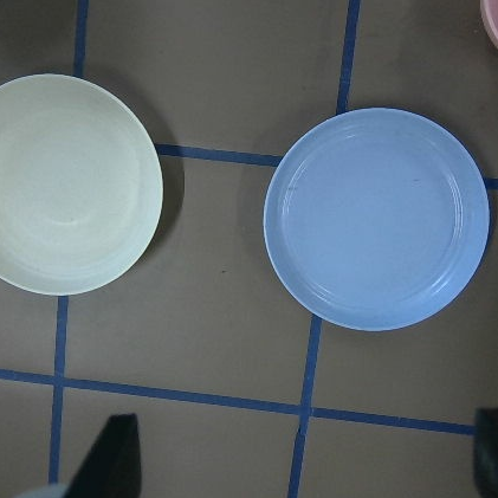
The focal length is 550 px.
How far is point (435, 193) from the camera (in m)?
0.506
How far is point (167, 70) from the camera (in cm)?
50.2
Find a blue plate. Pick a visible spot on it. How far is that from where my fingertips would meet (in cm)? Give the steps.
Where the fingertips would meet: pixel (304, 427), depth: about 16.0 cm
Blue plate: pixel (376, 213), depth: about 51.1 cm
Ahead = object depth - fingertip depth = 51.1 - 16.0 = 35.1 cm
Right of the fingertips: about 9.1 cm
Down from the fingertips: about -6.8 cm
Total distance = sqrt(ahead^2 + right^2 + down^2) = sqrt(35.1^2 + 9.1^2 + (-6.8)^2) = 36.9 cm
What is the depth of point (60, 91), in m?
0.489
